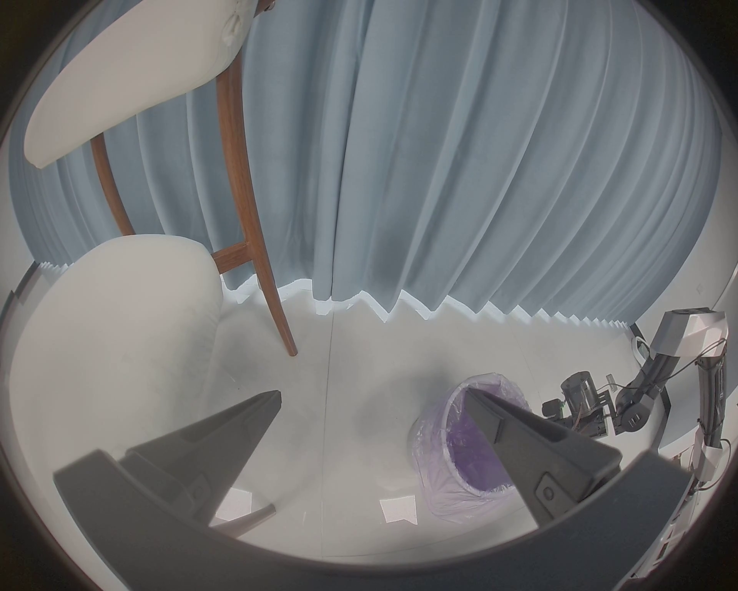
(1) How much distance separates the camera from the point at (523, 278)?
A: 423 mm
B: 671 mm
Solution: B
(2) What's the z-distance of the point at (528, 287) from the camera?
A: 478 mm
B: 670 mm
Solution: B
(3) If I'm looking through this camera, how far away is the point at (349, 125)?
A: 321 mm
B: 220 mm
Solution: A
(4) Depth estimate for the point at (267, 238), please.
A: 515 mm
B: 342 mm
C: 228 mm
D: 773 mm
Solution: A
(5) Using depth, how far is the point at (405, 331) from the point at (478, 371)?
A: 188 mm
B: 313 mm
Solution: B
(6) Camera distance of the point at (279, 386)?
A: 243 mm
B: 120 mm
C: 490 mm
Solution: C
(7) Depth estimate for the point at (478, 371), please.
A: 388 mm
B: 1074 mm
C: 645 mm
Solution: C
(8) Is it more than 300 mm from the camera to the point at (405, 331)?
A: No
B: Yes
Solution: B
